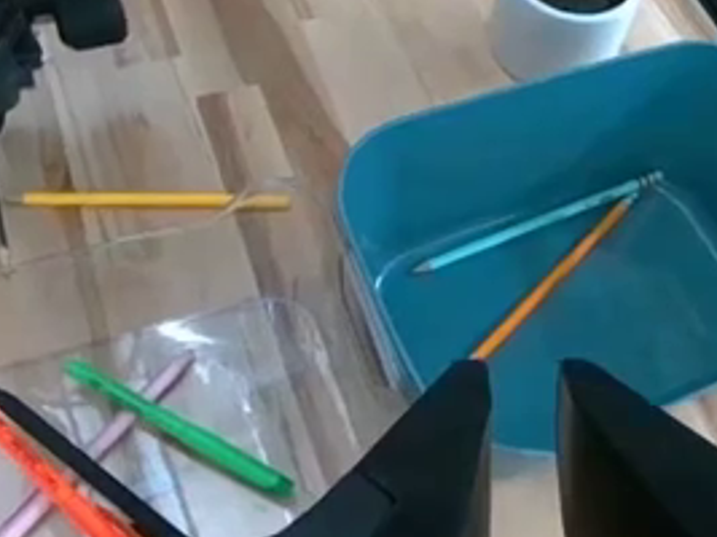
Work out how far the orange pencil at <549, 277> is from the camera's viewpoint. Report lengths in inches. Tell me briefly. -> About 21.6 in.
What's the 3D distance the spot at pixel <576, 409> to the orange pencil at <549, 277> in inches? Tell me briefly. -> About 18.4 in, straight-line.
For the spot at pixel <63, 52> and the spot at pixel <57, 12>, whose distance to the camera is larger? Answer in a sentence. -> The spot at pixel <63, 52> lies farther out.
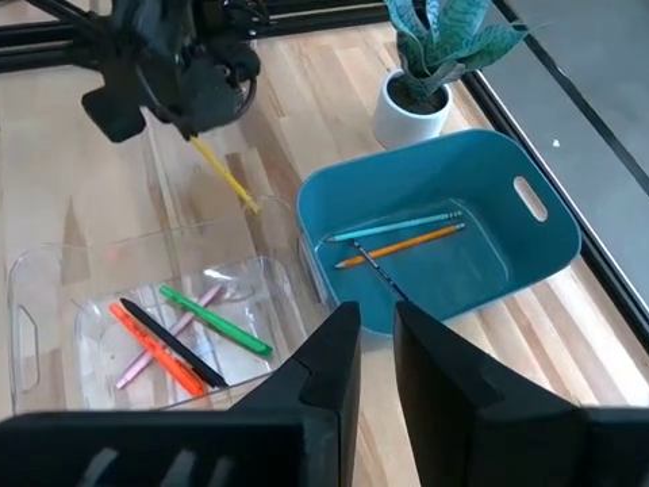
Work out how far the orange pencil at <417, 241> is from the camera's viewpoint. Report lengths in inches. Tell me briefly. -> About 21.9 in.
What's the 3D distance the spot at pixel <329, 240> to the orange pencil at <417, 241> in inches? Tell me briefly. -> About 4.5 in, straight-line.
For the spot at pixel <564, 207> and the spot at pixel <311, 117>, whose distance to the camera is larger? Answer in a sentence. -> The spot at pixel <311, 117> lies farther out.
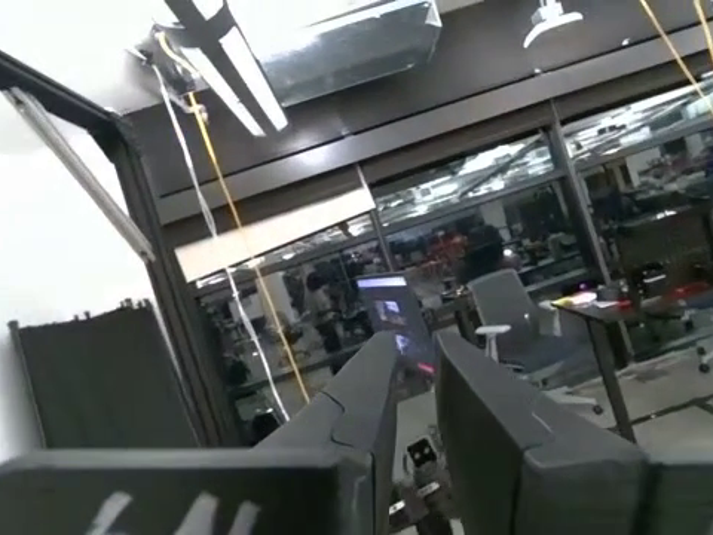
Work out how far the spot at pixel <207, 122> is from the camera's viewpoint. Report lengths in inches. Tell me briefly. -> About 149.3 in.
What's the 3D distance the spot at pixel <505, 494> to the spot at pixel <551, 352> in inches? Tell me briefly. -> About 158.8 in, straight-line.
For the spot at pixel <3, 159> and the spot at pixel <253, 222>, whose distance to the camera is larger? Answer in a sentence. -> The spot at pixel <253, 222> lies farther out.
